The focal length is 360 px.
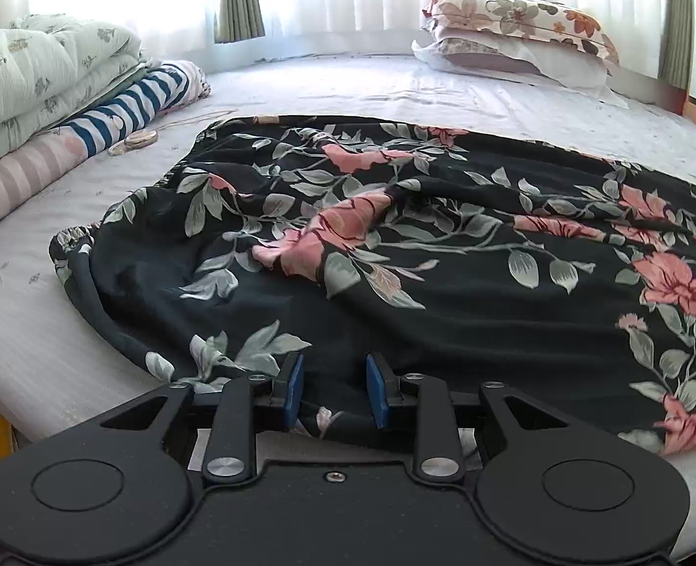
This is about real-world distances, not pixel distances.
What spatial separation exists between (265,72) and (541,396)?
4.473 feet

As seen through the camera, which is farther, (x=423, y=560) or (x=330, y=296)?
(x=330, y=296)

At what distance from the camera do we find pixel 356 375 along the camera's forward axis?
0.167 m

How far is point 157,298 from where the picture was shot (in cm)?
20.1

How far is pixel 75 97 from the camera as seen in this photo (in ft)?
1.508

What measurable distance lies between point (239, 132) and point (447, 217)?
0.307 metres

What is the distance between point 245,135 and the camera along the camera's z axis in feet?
1.332

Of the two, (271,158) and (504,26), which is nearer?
(271,158)

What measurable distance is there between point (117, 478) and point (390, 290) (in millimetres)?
177

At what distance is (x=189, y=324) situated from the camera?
19.3 centimetres

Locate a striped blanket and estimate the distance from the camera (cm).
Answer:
(114, 121), 55.1 cm

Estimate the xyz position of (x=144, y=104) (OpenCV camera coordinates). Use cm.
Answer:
(-43.9, -38.4, 63.3)

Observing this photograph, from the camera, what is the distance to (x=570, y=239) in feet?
0.826

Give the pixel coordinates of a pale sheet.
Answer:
(386, 87)

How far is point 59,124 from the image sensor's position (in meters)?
0.457

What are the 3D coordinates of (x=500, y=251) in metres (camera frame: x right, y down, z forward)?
(0.105, -0.021, 0.236)

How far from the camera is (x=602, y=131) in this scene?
0.559 meters

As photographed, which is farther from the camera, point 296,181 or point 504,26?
point 504,26

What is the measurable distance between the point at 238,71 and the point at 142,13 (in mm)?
508
